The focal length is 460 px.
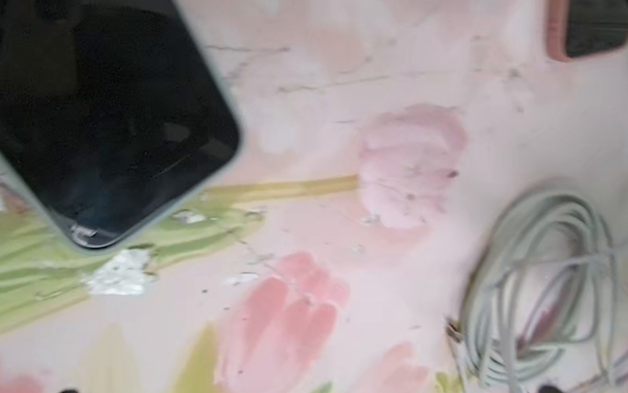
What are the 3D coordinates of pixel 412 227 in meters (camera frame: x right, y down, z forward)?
(0.053, 0.014, 0.249)

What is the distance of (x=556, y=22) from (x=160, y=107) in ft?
0.718

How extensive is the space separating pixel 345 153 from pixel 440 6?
0.082 m

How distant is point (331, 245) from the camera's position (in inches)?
8.91

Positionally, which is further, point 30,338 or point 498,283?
point 498,283

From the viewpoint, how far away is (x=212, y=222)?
0.630ft

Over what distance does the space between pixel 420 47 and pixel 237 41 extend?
0.093 metres

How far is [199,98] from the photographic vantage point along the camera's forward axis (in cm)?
16.5

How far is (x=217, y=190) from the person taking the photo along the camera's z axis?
0.189 metres

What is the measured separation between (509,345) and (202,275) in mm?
213

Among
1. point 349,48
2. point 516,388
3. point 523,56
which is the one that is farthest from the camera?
point 516,388

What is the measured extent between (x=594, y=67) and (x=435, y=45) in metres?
0.135

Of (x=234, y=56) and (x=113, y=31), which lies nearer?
(x=113, y=31)

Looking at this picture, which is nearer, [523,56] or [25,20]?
[25,20]

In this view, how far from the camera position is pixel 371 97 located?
8.32 inches

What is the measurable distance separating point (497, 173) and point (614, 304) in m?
0.189

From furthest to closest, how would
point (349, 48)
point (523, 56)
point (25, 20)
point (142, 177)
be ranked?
point (523, 56), point (349, 48), point (142, 177), point (25, 20)

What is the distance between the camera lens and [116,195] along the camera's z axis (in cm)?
16.2

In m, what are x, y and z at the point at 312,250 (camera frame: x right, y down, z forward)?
(-0.001, 0.023, 0.221)

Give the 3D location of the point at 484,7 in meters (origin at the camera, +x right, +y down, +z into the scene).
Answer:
(0.088, -0.092, 0.230)

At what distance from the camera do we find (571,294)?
1.101ft

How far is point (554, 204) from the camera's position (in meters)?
0.304

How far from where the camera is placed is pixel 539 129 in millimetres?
278
